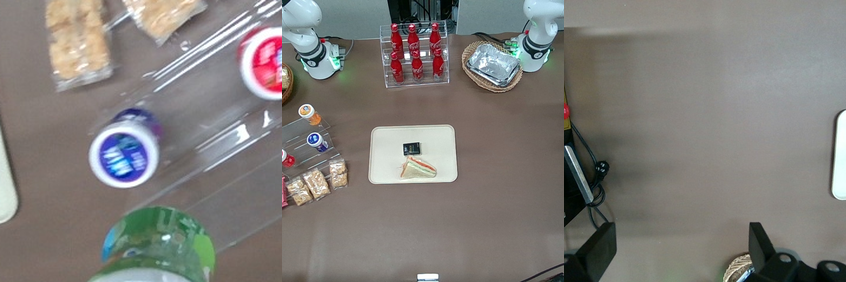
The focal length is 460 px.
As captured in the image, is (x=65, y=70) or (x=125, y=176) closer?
(x=125, y=176)

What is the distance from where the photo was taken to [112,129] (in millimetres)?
381

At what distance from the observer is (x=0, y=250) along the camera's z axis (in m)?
0.63

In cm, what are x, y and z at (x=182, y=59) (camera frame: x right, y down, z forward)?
(4.8, -9.3, 52.4)

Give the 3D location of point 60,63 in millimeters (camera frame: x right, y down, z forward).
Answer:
(-84, -82, 492)

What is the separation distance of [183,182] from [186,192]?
1.5cm

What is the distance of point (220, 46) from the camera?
1.685 feet

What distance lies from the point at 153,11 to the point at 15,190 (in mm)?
292

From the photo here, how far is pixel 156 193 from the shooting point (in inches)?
22.48

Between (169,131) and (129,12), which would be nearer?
(129,12)

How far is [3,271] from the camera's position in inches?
25.05

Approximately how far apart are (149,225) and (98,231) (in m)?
0.43

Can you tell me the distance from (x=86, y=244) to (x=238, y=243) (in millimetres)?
200

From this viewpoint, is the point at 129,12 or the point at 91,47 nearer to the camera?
the point at 91,47

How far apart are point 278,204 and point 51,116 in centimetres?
29.9

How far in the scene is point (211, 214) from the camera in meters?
0.57

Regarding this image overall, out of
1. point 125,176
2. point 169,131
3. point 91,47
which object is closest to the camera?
point 125,176

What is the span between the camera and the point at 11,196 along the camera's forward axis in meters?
0.60

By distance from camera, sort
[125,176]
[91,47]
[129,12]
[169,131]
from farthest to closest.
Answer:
[169,131]
[129,12]
[91,47]
[125,176]

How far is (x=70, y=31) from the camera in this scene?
1.618 feet

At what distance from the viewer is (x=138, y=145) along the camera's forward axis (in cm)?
38.1

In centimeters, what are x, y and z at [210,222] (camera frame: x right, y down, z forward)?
(8.9, 10.4, 57.0)

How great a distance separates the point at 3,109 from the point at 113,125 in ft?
0.78
